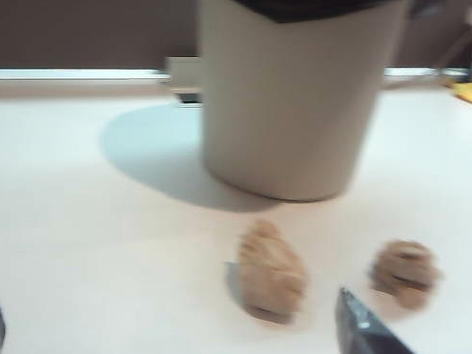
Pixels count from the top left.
Along the approach direction, how far is the tan paper wad @ (271, 271) past the fingertips, in centimetres? Format: JSON
Answer:
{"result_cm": 16.6}
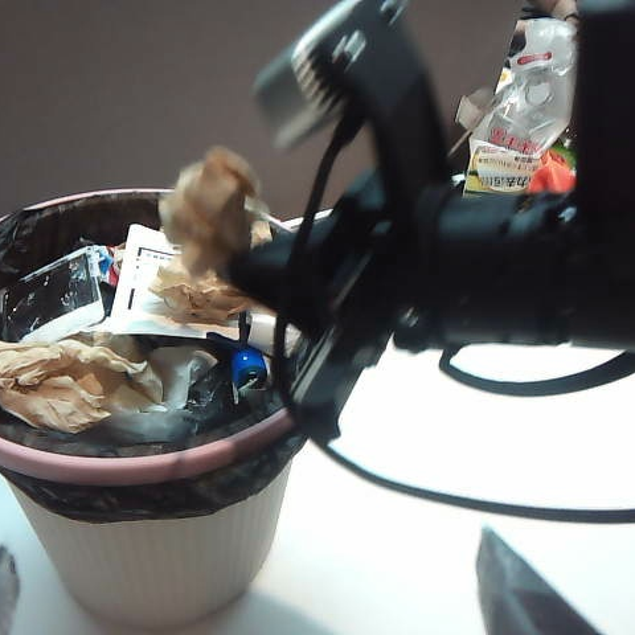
Along the approach direction, how far is the tan paper wad @ (212, 207) past the fingertips, in centimetres? Format: JSON
Answer:
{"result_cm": 18.2}
